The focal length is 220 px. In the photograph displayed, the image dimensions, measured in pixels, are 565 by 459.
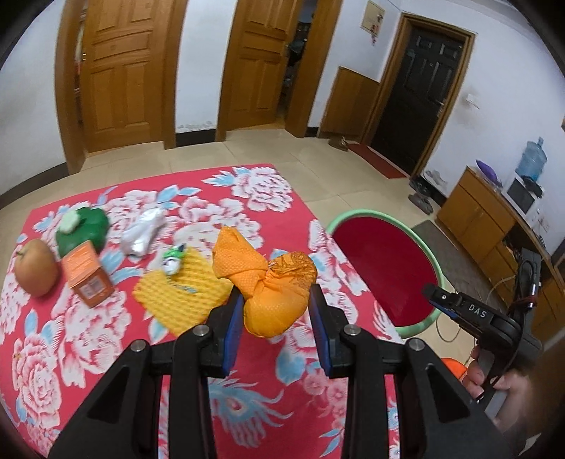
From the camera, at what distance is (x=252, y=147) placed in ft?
5.793

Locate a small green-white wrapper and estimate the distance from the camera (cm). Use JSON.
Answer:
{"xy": [173, 257], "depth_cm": 20.3}

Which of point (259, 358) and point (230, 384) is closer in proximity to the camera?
point (230, 384)

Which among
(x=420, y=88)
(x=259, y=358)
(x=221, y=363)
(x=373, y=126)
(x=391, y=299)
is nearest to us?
(x=221, y=363)

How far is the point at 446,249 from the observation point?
1.325 meters

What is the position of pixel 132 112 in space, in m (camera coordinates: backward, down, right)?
(-1.296, -1.020, -1.236)

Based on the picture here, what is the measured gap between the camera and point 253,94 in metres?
1.890

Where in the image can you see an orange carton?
(90, 275)

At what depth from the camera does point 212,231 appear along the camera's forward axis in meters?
0.279

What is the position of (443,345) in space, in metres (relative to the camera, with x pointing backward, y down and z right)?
(-0.761, 0.572, 0.833)

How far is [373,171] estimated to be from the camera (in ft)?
6.506

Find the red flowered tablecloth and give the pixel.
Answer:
[88, 353]

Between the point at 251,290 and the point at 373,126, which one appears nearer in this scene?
the point at 251,290

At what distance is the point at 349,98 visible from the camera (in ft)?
6.641

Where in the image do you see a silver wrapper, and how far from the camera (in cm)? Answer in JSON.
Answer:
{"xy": [142, 232], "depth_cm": 22.4}

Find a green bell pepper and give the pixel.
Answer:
(82, 230)

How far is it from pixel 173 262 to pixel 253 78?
2195mm

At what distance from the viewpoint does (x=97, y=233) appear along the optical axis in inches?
8.16

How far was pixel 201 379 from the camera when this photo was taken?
5.2cm

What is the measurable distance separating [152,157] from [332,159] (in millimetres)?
1588

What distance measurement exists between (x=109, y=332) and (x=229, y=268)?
173 millimetres

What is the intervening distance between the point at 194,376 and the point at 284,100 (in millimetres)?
2945

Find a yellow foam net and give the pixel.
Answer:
(179, 292)
